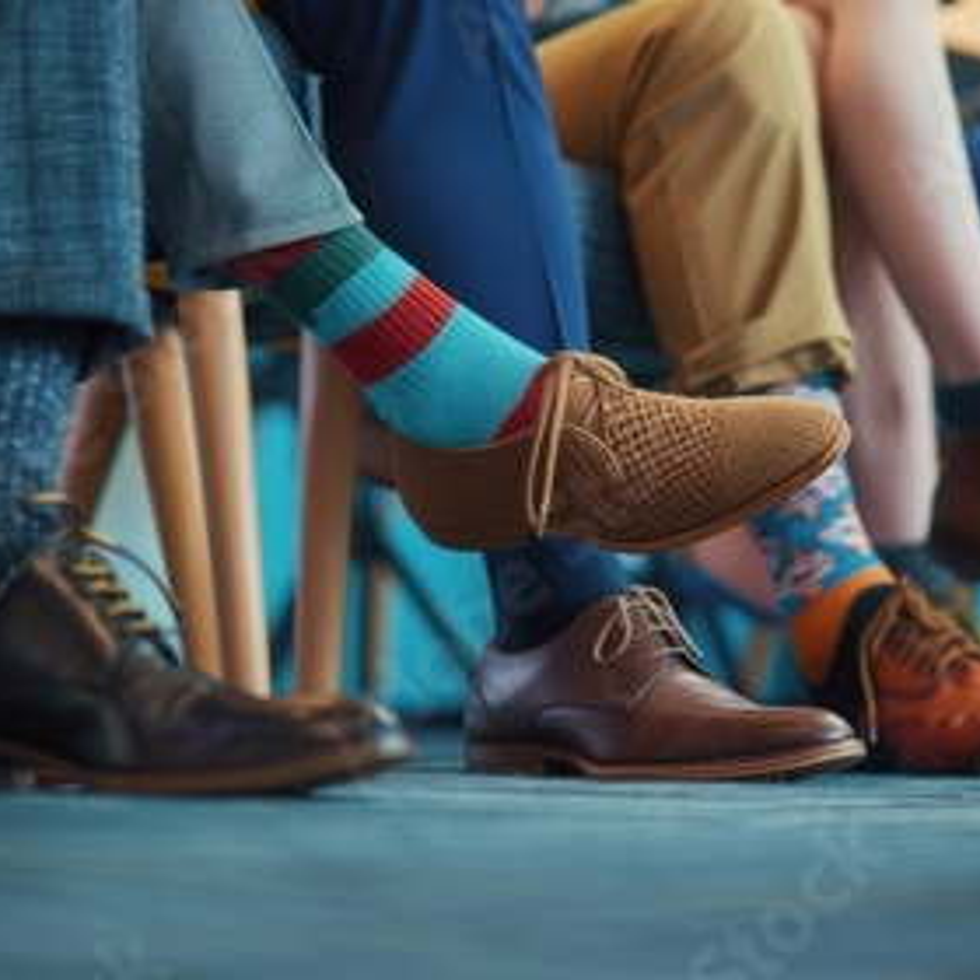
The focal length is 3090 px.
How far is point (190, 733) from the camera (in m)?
1.494
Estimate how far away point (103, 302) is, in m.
1.563
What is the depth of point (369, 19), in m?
1.984
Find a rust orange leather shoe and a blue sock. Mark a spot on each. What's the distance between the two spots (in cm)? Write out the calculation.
Rust orange leather shoe: at (943, 694), depth ~ 209.9 cm
Blue sock: at (820, 551), depth ~ 215.5 cm
Difference across the image ~ 12.5 cm
Depth difference = 215.5 - 209.9 = 5.6 cm
Total distance = sqrt(difference across the image**2 + depth difference**2) = sqrt(12.5**2 + 5.6**2) = 13.7 cm
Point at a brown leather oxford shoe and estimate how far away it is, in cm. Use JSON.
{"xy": [78, 698], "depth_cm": 151.7}
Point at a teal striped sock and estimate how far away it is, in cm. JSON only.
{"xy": [400, 337], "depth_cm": 173.4}
